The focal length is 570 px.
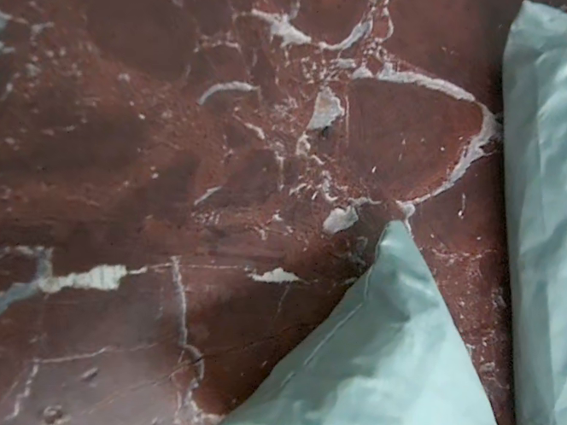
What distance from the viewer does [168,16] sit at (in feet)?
0.496

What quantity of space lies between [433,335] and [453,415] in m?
0.022

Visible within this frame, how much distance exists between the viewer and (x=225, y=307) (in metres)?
0.161

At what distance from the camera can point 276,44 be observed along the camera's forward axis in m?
0.167

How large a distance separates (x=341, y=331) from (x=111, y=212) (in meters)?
0.069

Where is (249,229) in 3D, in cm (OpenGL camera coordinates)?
(-1.0, -0.5, -16.5)

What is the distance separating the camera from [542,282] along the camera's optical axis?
196 millimetres

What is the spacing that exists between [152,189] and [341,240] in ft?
0.203

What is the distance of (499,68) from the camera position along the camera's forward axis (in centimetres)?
21.2

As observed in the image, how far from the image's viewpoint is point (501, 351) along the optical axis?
21.9 cm

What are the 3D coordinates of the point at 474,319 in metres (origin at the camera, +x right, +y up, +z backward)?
(0.071, -0.038, -0.211)

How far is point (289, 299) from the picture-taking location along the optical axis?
0.563ft

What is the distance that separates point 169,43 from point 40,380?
3.37 inches

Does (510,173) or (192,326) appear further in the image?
(510,173)

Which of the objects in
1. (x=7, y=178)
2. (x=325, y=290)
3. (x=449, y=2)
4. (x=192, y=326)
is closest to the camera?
(x=7, y=178)

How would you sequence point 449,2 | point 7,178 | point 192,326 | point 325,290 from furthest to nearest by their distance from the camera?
point 449,2
point 325,290
point 192,326
point 7,178

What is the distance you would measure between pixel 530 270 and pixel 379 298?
7.0 cm

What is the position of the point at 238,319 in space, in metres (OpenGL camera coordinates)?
(-0.013, -0.029, -0.164)

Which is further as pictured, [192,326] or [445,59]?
[445,59]

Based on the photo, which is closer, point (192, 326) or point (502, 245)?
point (192, 326)

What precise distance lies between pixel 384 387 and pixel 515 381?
9.9 centimetres

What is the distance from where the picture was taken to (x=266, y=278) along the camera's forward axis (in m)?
0.168

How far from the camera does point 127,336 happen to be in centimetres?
14.9
